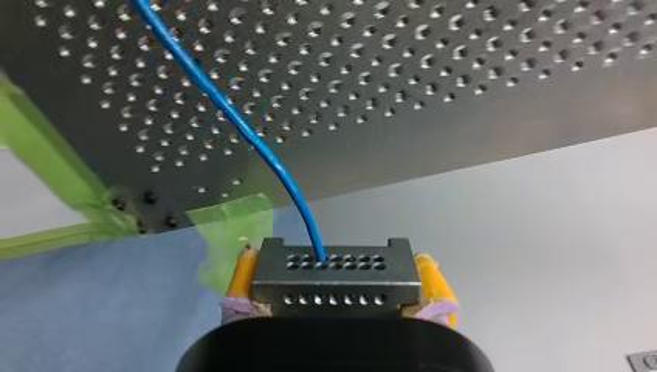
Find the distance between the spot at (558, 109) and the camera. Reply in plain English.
Close to 0.318 meters.

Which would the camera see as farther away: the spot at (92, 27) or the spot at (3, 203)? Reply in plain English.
The more distant is the spot at (3, 203).

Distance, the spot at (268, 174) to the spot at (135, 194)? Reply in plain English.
About 0.111 meters apart.

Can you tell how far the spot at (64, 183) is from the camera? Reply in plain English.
It's roughly 0.365 meters from the lens.

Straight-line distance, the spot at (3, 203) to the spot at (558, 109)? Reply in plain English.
Estimated: 0.434 meters.

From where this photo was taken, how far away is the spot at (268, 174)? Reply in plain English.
Close to 0.359 meters.

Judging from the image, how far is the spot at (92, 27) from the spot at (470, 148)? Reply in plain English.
They're about 0.259 meters apart.

